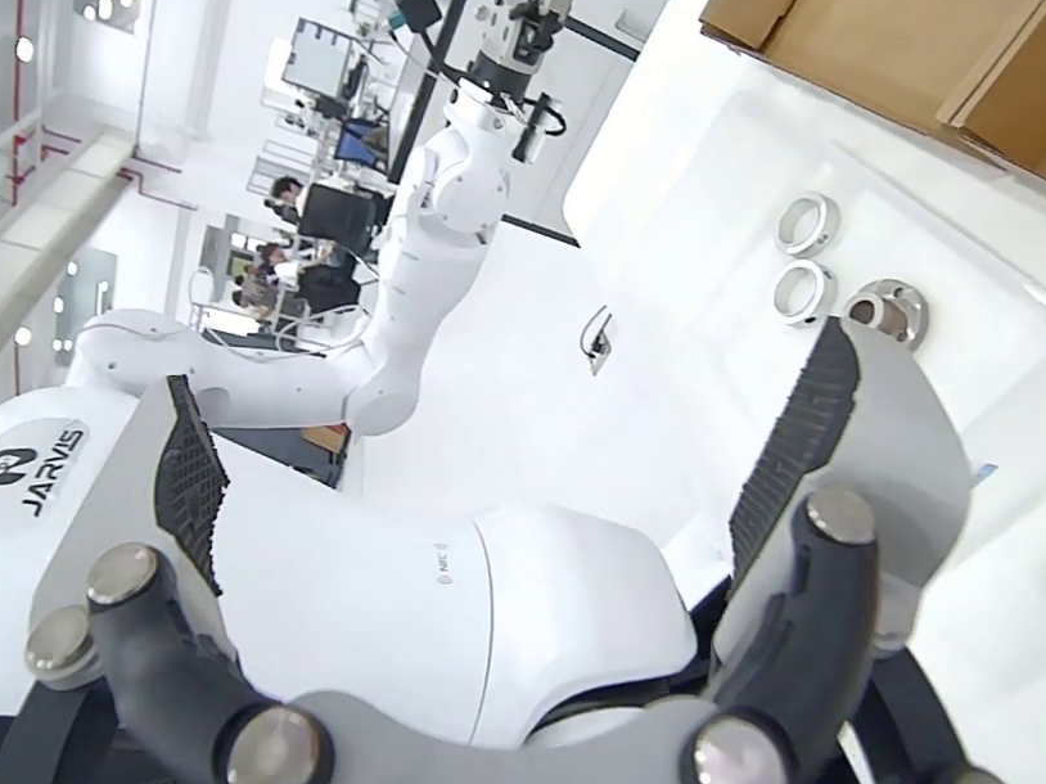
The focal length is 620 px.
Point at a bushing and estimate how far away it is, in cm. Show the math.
Pixel: (886, 310)
Endpoints: (860, 290), (928, 327)
Size in pixels = √((928 - 860)² + (327 - 290)²) = 77 px
True size ≈ 4.4 cm
Distance = focal length · true size / size in pixels = 620 · 4.4 / 77 = 35.4 cm
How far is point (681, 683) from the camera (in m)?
0.510
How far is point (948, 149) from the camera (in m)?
0.378
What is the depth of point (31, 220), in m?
6.086
